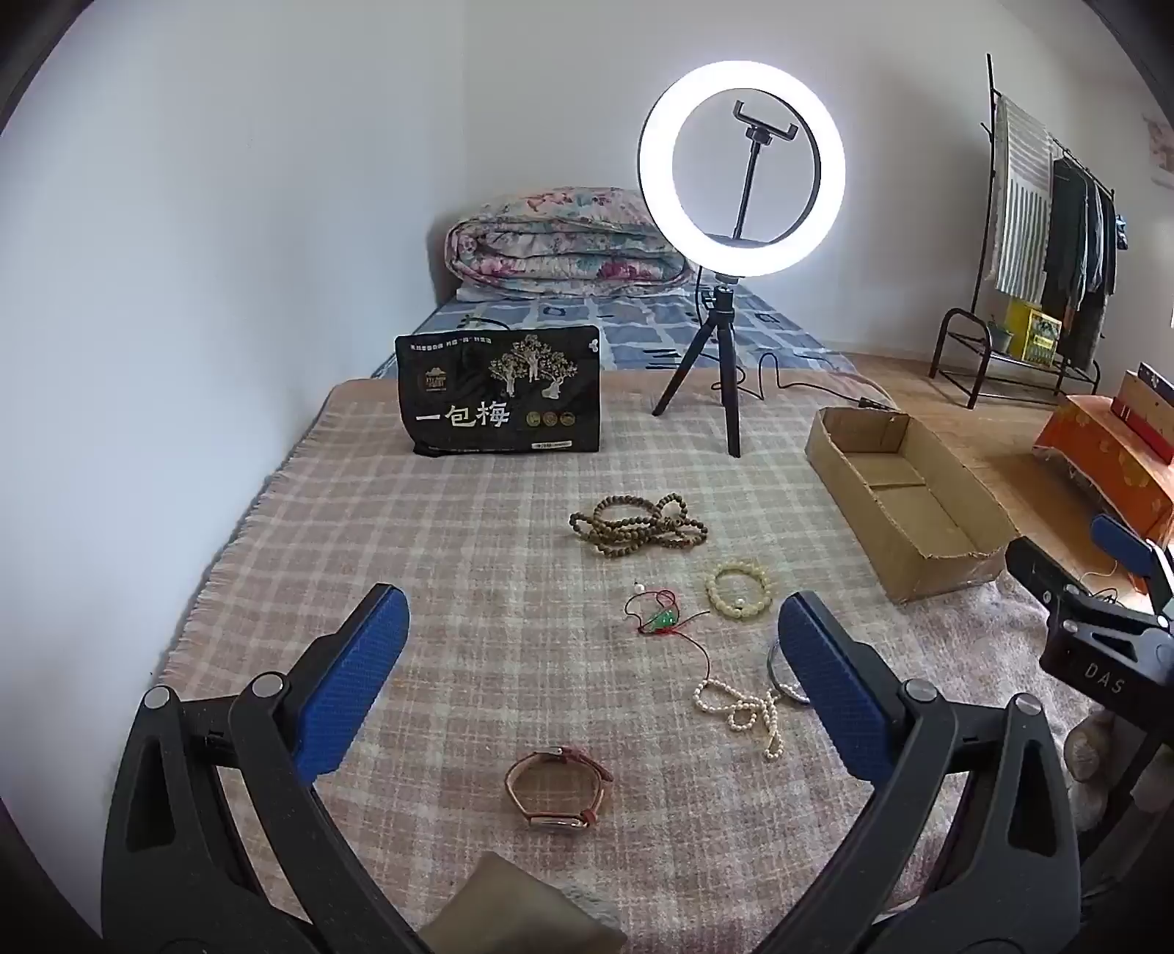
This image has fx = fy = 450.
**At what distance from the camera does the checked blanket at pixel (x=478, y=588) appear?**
0.360 meters.

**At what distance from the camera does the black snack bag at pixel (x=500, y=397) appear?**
0.507 meters.

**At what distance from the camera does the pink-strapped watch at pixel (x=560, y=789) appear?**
0.225 meters.

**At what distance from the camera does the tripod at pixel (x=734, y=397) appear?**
0.533 meters.

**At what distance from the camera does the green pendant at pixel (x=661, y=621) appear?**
0.331 meters.

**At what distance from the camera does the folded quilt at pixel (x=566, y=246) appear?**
1.170 meters.

